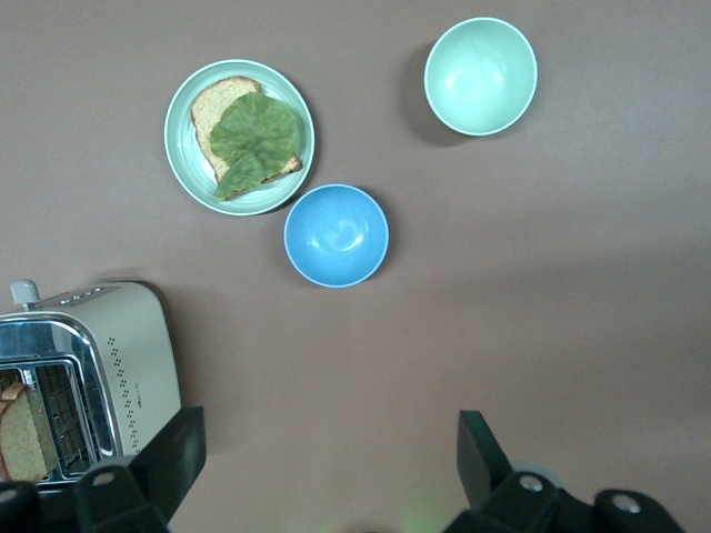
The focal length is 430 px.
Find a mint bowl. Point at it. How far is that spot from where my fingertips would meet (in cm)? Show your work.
Where the fingertips would meet: at (332, 433), depth ≈ 16.4 cm
Mint bowl: at (480, 76), depth ≈ 55.4 cm
Forward = object depth - fingertip depth = 55.4 - 16.4 = 39.0 cm
Right of the fingertips ≈ 16.7 cm
Down from the fingertips ≈ -31.5 cm
Total distance = sqrt(forward^2 + right^2 + down^2) = sqrt(39.0^2 + 16.7^2 + (-31.5)^2) = 52.8 cm
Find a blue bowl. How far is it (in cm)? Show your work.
Position in the image: (336, 234)
Edge pixels: (283, 236), (389, 236)
Apparent size = 389 - 283 = 106 px
True size ≈ 13.8 cm
Depth = focal length * true size / apparent size = 430 * 13.8 / 106 = 56.0 cm
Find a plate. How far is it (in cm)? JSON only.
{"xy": [180, 111], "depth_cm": 56.8}
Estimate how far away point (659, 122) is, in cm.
56.9
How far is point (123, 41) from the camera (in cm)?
56.8
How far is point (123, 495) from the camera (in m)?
0.099
